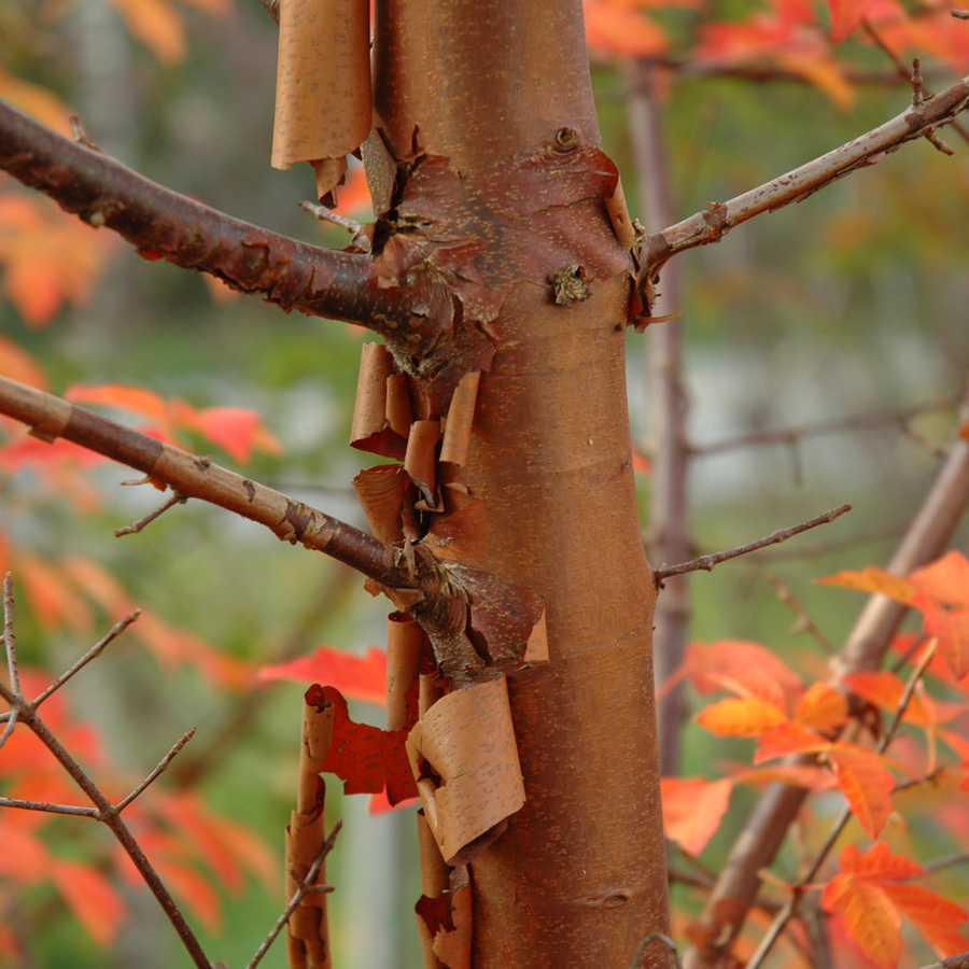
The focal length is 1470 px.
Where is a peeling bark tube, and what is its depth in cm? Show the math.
Position in the image: (467, 769)
Endpoints: (461, 864), (472, 687)
Apparent size = √((472 − 461)² + (864 − 687)²) = 177 px
True size ≈ 6.3 cm
Depth = focal length × true size ÷ apparent size = 1470 × 6.3 ÷ 177 = 52.3 cm
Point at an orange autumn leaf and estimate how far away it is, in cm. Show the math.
Position in the image: (337, 672)
Endpoints: (263, 666), (385, 676)
Apparent size = √((385 − 263)² + (676 − 666)²) = 122 px
True size ≈ 5.7 cm
Depth = focal length × true size ÷ apparent size = 1470 × 5.7 ÷ 122 = 68.7 cm
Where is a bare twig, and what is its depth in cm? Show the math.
Position in the image: (824, 427)
Endpoints: (692, 451), (955, 404)
Apparent size = √((955 − 692)² + (451 − 404)²) = 267 px
True size ≈ 16.8 cm
Depth = focal length × true size ÷ apparent size = 1470 × 16.8 ÷ 267 = 92.5 cm
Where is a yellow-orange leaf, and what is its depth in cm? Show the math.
Position in the image: (873, 583)
Endpoints: (818, 579), (915, 590)
Apparent size = √((915 − 818)² + (590 − 579)²) = 98 px
True size ≈ 4.5 cm
Depth = focal length × true size ÷ apparent size = 1470 × 4.5 ÷ 98 = 67.5 cm
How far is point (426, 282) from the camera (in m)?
0.516
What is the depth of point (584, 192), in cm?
53.1
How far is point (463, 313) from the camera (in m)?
0.520
